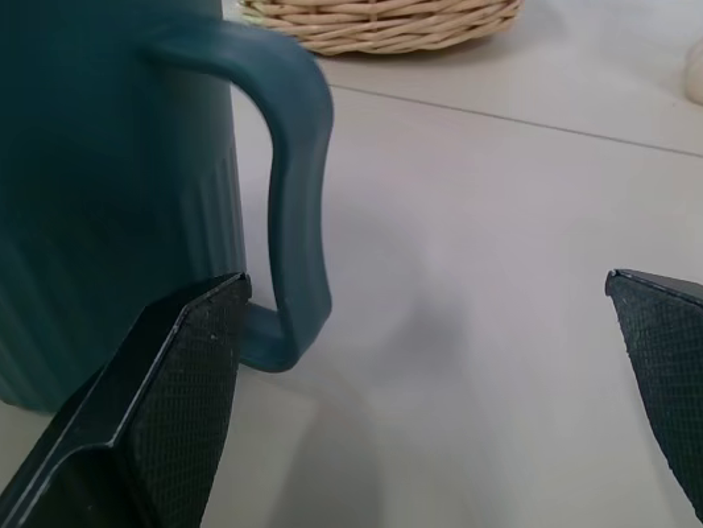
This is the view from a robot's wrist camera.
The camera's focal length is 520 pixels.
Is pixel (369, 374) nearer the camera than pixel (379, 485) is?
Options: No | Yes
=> No
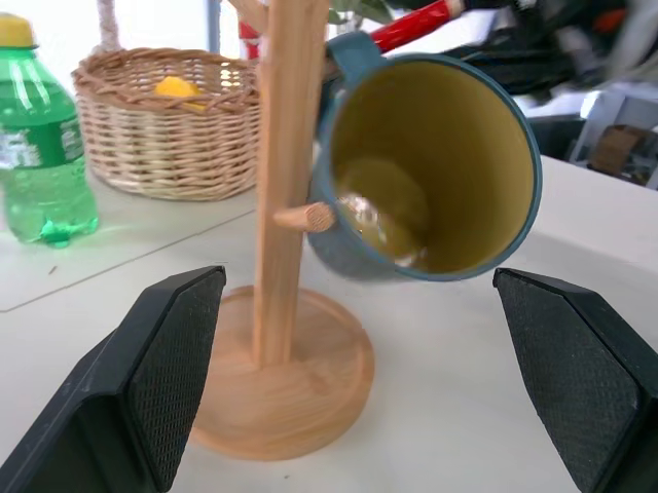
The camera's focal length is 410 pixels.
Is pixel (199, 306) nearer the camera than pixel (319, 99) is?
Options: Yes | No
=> Yes
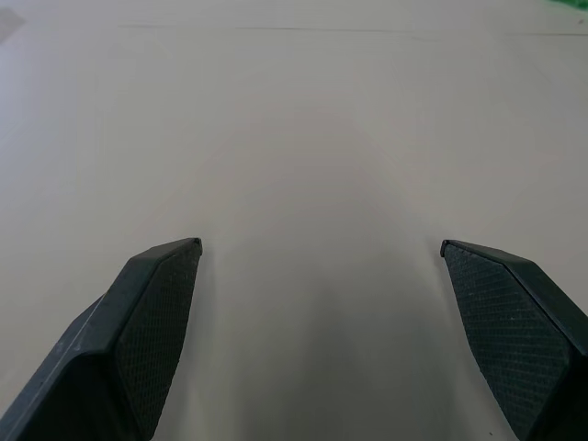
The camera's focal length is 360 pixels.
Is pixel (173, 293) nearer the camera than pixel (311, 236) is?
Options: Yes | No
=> Yes
